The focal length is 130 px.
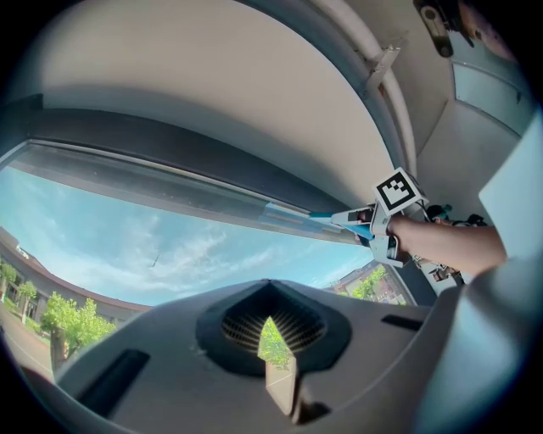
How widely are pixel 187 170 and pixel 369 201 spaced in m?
0.794

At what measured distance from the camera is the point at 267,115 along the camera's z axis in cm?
23.1

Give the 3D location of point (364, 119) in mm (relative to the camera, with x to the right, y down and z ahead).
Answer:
(287, -280, 259)

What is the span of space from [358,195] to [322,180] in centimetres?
26.1

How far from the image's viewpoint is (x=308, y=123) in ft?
0.843

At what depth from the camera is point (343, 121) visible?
262 millimetres

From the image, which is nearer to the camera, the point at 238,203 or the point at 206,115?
the point at 206,115

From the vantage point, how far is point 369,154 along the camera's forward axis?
0.356m

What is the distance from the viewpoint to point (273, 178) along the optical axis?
324mm

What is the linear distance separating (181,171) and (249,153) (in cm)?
15.5

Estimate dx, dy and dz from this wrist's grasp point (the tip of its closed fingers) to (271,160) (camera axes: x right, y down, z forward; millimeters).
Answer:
(10, -196, 204)

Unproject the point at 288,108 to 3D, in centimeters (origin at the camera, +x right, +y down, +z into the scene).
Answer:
(5.2, -23.3, 22.5)

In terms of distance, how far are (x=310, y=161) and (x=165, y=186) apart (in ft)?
1.205

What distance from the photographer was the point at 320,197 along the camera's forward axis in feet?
1.407

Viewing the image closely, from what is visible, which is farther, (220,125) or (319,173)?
(319,173)

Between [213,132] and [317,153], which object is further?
[317,153]

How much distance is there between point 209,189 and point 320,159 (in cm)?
30.9

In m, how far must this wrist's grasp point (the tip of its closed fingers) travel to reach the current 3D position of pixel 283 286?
0.020

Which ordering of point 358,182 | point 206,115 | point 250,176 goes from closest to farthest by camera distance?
1. point 206,115
2. point 250,176
3. point 358,182

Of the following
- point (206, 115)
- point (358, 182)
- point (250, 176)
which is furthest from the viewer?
point (358, 182)

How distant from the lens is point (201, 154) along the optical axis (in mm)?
232

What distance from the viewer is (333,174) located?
0.389 m

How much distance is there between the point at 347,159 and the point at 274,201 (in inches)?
11.20

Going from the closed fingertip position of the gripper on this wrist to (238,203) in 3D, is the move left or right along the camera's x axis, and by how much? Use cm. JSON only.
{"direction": "left", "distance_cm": 7.2}

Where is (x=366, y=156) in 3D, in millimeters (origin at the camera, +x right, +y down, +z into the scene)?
(362, -212, 360)

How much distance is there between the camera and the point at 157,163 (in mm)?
190
